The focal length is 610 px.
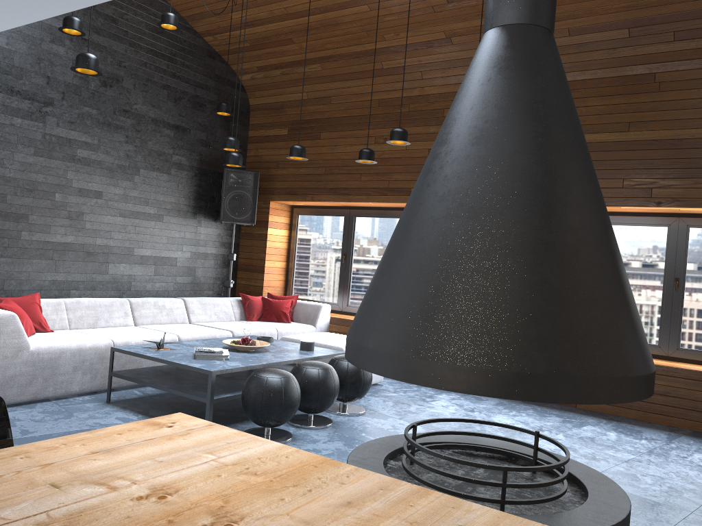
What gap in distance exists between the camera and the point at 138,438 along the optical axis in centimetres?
162

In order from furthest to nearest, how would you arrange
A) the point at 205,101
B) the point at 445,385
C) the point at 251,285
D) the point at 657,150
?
the point at 251,285, the point at 205,101, the point at 657,150, the point at 445,385

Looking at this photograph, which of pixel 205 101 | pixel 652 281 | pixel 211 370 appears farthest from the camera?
pixel 205 101

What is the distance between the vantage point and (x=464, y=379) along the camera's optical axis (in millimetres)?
1924

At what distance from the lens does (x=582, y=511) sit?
2156 mm

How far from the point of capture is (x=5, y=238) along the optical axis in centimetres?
584

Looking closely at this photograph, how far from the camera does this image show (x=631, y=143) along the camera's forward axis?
5705mm

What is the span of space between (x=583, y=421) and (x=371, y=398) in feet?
6.14

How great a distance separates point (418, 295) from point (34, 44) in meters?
5.56

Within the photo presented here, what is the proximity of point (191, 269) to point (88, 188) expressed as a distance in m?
1.72

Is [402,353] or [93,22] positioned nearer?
[402,353]

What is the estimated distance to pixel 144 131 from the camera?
23.1ft

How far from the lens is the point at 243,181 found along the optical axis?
775cm

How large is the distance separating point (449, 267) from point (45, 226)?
17.5 ft

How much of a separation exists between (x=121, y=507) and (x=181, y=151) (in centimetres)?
680

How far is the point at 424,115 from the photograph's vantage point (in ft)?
22.8

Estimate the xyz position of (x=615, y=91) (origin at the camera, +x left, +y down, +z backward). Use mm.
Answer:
(-2523, -1628, -5804)

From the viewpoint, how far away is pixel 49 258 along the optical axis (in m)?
6.22

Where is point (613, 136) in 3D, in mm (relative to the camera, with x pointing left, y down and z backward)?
(-2505, -1193, -5792)

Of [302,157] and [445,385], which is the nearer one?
[445,385]

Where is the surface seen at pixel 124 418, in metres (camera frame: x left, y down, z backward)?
(1.60, 1.11, -4.29)

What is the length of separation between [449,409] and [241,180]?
4.11 metres

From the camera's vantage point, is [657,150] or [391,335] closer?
[391,335]
